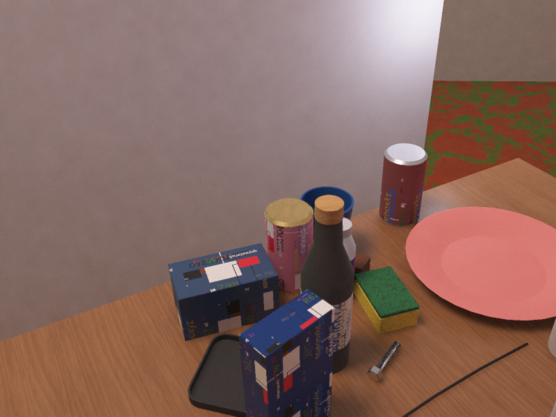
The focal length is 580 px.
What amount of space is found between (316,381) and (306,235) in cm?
22.5

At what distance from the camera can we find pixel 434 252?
874mm

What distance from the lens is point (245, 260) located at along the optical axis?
30.17 inches

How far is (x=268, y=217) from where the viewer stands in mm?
766

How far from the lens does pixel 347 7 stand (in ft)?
3.55

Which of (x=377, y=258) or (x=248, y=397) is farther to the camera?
(x=377, y=258)

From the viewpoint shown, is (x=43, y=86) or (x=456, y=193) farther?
(x=456, y=193)

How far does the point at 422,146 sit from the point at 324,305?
2.952 feet

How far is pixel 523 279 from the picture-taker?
825 mm

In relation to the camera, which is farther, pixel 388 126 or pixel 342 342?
pixel 388 126

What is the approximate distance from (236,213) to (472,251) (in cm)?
50.3

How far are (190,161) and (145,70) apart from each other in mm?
198

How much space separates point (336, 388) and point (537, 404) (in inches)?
9.00

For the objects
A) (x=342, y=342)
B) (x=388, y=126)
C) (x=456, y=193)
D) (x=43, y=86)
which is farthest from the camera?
(x=388, y=126)

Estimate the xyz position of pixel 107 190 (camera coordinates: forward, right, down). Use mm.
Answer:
(1029, -304, -32)

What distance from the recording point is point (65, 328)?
77.5cm

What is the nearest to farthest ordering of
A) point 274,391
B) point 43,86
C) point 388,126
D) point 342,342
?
point 274,391
point 342,342
point 43,86
point 388,126

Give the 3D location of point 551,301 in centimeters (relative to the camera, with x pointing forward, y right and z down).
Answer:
(77.6, 36.7, 12.5)

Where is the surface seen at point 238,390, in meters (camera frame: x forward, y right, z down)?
(0.680, -0.046, 0.215)

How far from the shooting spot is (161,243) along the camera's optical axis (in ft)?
3.75

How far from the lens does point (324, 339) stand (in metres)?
0.57

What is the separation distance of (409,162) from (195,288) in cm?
37.7

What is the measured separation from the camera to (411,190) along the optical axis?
2.954ft
